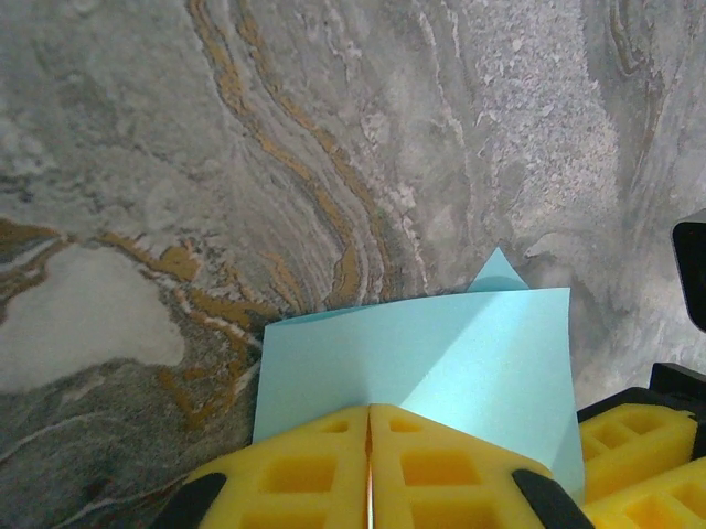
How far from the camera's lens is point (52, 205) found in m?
0.049

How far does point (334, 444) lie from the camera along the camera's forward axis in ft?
0.237

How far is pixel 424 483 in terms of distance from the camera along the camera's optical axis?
0.072 metres

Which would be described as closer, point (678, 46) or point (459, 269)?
point (459, 269)

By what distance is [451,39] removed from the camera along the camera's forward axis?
85 mm

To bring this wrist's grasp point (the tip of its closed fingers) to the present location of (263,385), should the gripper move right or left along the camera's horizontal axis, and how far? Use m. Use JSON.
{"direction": "left", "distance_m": 0.017}

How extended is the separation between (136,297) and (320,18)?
1.93 inches

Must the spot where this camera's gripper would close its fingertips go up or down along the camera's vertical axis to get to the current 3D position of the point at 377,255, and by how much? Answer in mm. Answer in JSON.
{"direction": "up", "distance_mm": 37}

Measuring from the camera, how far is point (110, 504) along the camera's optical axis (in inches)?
2.40

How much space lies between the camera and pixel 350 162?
2.98 inches

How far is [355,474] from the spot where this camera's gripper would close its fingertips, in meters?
0.030

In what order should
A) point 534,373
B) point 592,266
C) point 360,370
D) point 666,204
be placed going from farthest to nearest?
point 666,204 > point 592,266 > point 534,373 > point 360,370

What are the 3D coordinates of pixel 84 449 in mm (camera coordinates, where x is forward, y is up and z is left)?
(57, -25, 36)

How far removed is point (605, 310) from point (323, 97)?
168 mm

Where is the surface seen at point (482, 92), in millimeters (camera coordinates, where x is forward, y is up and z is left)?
(96, 39, -28)

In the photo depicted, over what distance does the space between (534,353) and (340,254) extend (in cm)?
7.6

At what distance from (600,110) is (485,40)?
68mm

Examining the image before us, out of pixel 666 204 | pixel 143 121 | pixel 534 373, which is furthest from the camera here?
pixel 666 204

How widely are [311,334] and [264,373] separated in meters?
0.010

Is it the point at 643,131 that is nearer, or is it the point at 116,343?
the point at 116,343

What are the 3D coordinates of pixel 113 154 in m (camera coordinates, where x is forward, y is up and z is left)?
(0.052, 0.013, 0.030)

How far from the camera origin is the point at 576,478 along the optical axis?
0.397ft

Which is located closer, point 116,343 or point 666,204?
point 116,343

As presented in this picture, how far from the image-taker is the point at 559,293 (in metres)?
0.135

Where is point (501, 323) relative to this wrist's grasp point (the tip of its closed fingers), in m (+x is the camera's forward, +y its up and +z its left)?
(0.022, 0.019, -0.037)

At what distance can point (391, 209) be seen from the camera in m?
0.085
